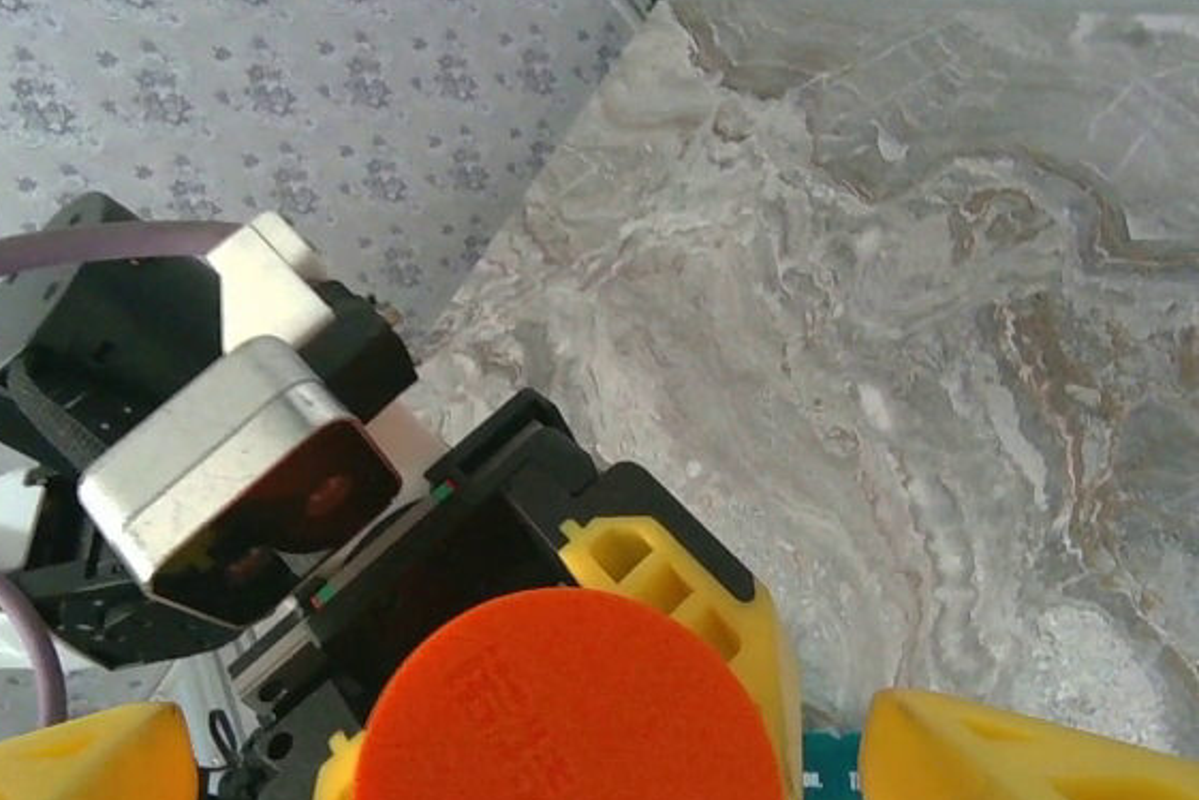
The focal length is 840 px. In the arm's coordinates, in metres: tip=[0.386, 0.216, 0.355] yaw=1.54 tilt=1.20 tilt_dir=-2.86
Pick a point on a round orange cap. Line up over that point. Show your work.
Round orange cap: pixel (567, 762)
Going straight down, the gripper lands at: (527, 736)
Offset right in the image ~ 0.002 m
Offset up in the image ~ -0.003 m
Image right, in the arm's axes = (cos(yaw), sin(yaw)) = (cos(1.54), sin(1.54)) = (0.031, 1.000)
Image up, in the arm's axes = (-sin(yaw), cos(yaw)) = (-1.000, 0.031)
Move = offset right * image right + offset up * image up = 0.002 * (0.031, 1.000) + (-0.003) * (-1.000, 0.031) = (0.003, 0.002) m
Goal = tip + move = (0.386, 0.216) + (0.003, 0.002) = (0.389, 0.218) m
Length of the move = sqrt(0.003**2 + 0.002**2) = 0.004 m
Lined up to begin with (within 0.02 m)? 0.004 < 0.02, so yes
